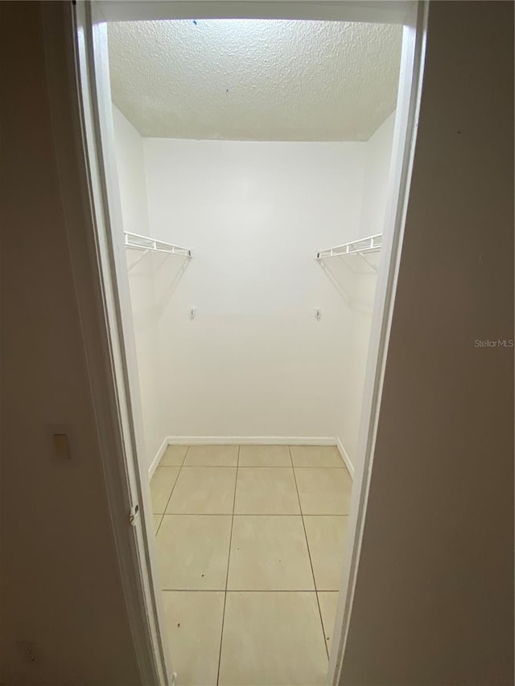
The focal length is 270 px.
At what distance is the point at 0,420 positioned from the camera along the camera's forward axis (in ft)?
2.12

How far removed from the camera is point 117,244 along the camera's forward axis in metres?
0.61

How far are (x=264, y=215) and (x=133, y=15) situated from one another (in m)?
1.55

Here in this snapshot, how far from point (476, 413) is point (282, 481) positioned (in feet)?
5.60

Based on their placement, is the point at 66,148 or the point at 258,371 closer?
the point at 66,148

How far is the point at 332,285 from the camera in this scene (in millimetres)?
2158

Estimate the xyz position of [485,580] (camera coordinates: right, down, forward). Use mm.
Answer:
(629, 655, 732)

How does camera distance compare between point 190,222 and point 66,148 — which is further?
point 190,222

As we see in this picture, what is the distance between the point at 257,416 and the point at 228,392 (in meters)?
0.35

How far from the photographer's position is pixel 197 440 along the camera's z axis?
96.6 inches

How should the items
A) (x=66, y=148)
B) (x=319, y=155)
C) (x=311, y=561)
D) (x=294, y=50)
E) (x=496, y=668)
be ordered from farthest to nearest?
(x=319, y=155) > (x=311, y=561) > (x=294, y=50) > (x=496, y=668) > (x=66, y=148)

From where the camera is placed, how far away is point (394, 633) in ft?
2.69

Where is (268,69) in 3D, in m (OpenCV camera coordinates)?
(0.05, -1.22, 1.19)

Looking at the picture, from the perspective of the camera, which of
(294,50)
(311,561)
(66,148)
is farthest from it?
(311,561)

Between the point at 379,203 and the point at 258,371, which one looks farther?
the point at 258,371

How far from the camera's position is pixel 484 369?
61 centimetres

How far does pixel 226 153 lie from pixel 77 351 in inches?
77.1

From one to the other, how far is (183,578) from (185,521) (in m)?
0.34

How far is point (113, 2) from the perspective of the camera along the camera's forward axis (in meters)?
0.53

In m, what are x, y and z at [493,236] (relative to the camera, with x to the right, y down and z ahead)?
(0.50, -0.22, 0.56)

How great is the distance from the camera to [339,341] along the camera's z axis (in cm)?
226

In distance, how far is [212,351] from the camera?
2.29 m

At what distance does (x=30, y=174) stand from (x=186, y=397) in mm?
2026
